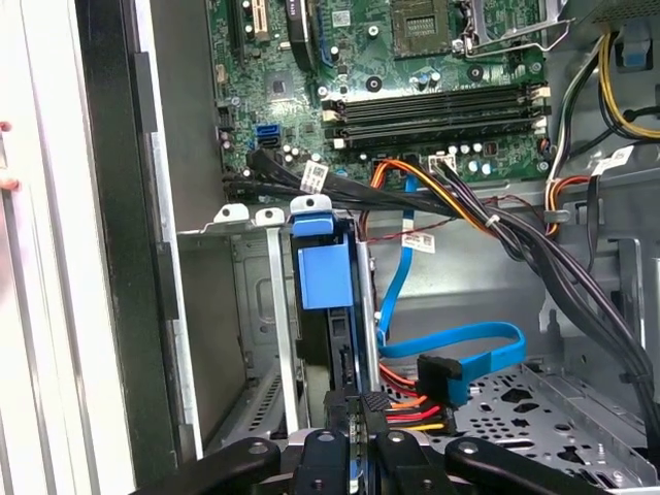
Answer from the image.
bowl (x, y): no bowl visible
